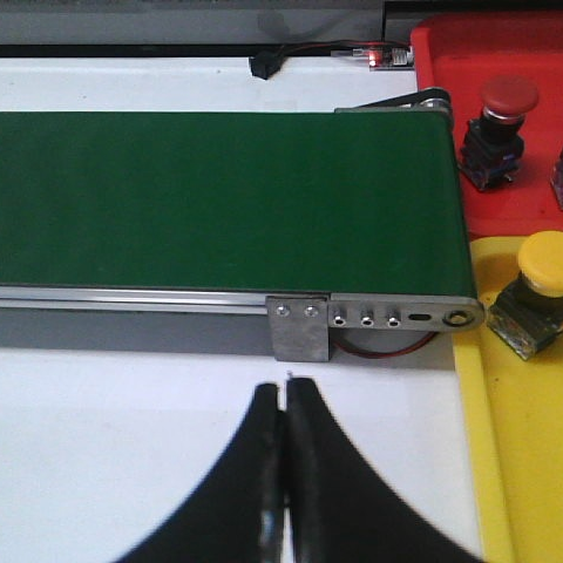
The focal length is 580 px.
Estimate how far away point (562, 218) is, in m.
0.413
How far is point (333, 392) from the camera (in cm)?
34.6
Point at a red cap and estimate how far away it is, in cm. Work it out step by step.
Location: (509, 94)
Edge pixels: (481, 95), (537, 95)
Size in the image = 537 - 481 = 56 px
Physical size ~ 3.5 cm
Distance = focal length * physical size / size in the image = 580 * 3.5 / 56 = 36.2 cm
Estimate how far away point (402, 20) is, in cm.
52.7
